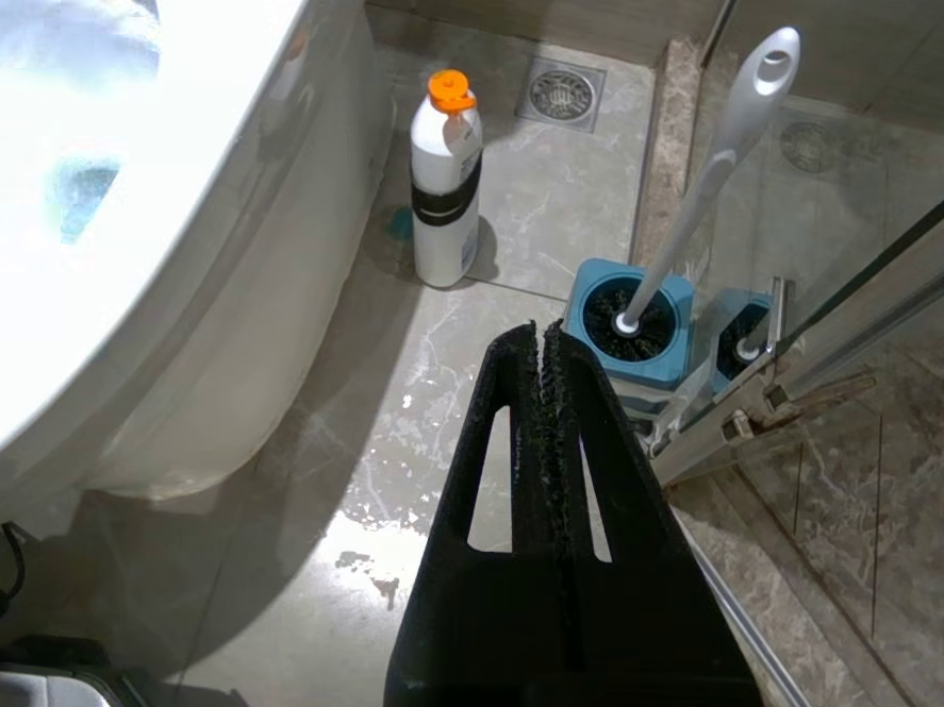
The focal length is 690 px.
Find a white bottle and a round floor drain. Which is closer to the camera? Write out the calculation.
White bottle: at (448, 129), depth ≈ 51.4 cm
Round floor drain: at (561, 91), depth ≈ 82.5 cm
Comparison: 51.4 < 82.5
Closer to the camera: white bottle
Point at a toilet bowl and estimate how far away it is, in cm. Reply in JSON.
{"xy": [83, 166], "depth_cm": 53.0}
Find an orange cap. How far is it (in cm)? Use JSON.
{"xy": [448, 86], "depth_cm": 49.2}
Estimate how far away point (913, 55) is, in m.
0.723
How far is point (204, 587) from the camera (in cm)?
61.8
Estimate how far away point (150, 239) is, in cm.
31.3
